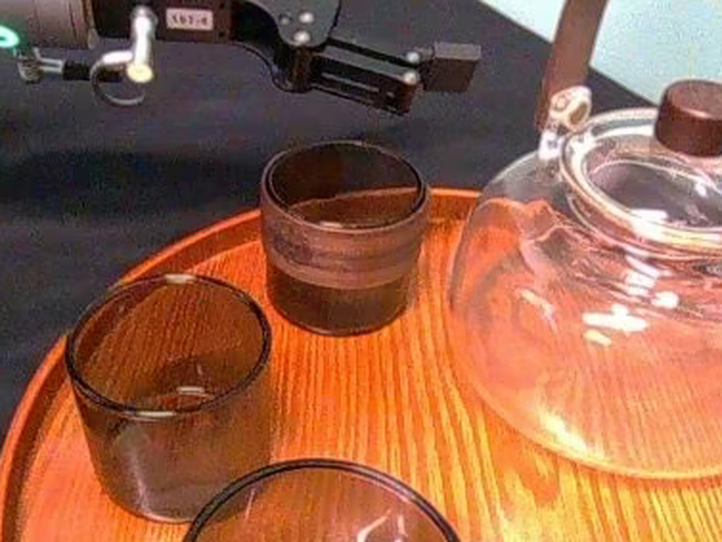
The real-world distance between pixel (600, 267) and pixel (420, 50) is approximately 11 cm.
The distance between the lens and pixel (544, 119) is 30 cm.
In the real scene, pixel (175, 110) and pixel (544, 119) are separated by 28 cm, point to point.
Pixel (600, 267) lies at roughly 26 cm from the camera.
